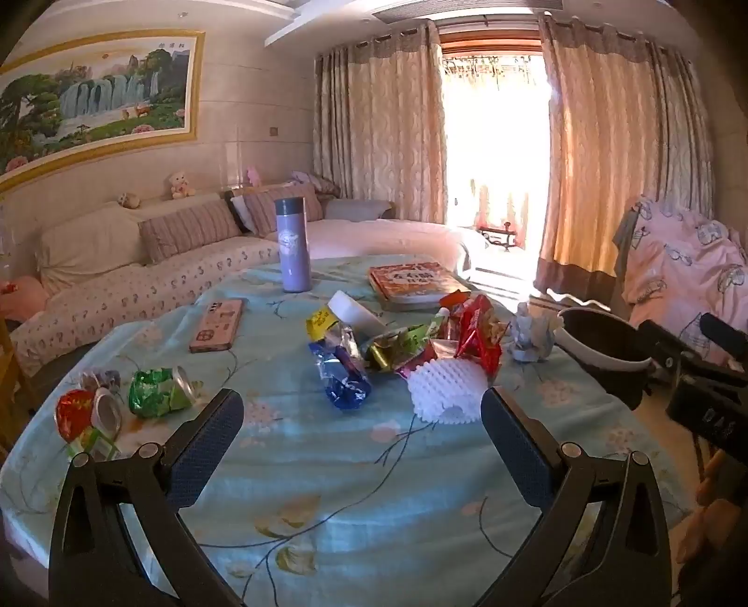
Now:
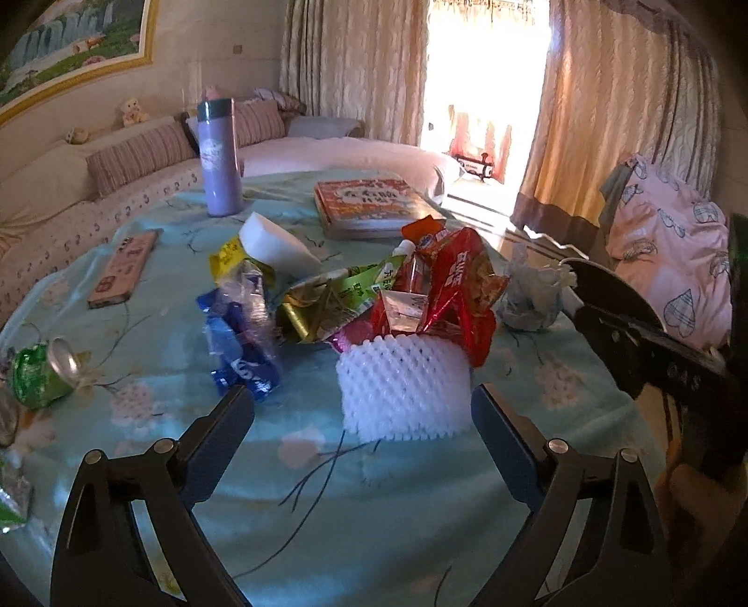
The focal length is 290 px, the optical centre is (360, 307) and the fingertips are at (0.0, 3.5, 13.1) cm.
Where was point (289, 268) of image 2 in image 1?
[364, 329]
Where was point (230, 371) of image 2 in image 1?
[338, 387]
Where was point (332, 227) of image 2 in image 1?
[389, 302]
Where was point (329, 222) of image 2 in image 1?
[386, 298]
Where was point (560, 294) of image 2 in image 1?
[551, 332]
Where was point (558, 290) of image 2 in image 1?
[548, 329]
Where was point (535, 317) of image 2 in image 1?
[535, 351]
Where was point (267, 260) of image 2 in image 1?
[351, 323]
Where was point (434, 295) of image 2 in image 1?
[462, 336]
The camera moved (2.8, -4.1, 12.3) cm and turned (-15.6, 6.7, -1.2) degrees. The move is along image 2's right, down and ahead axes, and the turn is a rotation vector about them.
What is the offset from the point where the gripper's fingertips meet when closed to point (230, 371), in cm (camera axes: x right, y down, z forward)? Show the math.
Match in image 1: (338, 387)
Lens distortion: too large to triangulate
Depth: about 17.3 cm
Right of the camera: about -8.5 cm
Down from the camera: about 4.2 cm
From the fingertips = (right, down, depth) - fingertips = (-8.5, 4.2, 17.3) - (0.0, 3.5, 13.1) = (-8.5, 0.7, 4.2) cm
Between the fingers? no
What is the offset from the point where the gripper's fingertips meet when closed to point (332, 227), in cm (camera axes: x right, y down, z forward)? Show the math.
Match in image 1: (389, 302)
Lens distortion: too large to triangulate
Depth: about 34.8 cm
Right of the camera: about -3.4 cm
Down from the camera: about -9.9 cm
From the fingertips = (right, down, depth) - fingertips = (-3.4, -9.9, 34.8) - (0.0, 3.5, 13.1) = (-3.4, -13.4, 21.7) cm
Between the fingers? no
